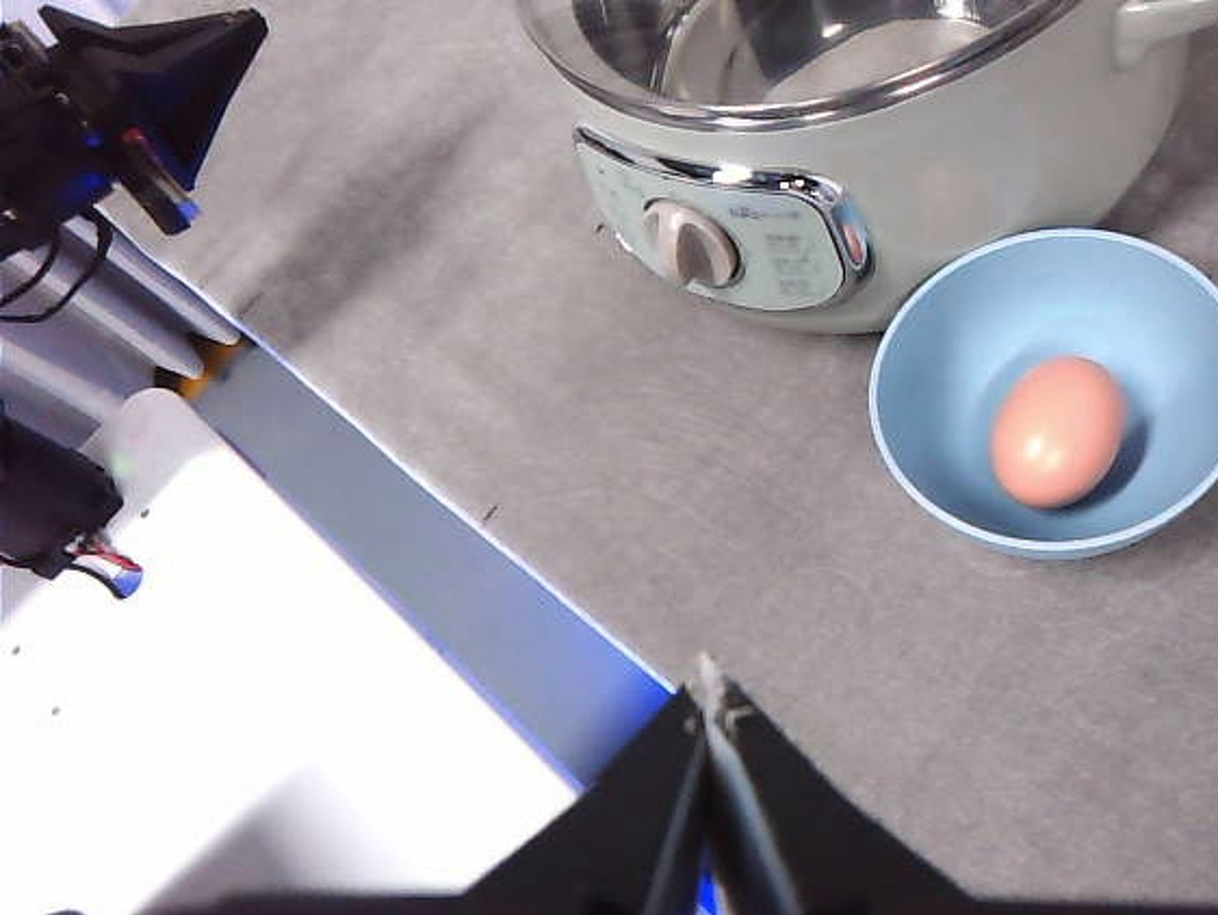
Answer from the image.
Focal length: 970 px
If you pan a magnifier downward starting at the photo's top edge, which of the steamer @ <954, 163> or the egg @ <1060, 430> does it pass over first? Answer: The steamer
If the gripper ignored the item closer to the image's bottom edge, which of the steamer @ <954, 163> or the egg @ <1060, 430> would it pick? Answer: The steamer
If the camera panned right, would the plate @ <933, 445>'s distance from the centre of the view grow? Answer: No
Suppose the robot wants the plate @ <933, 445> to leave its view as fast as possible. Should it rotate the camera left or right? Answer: Left
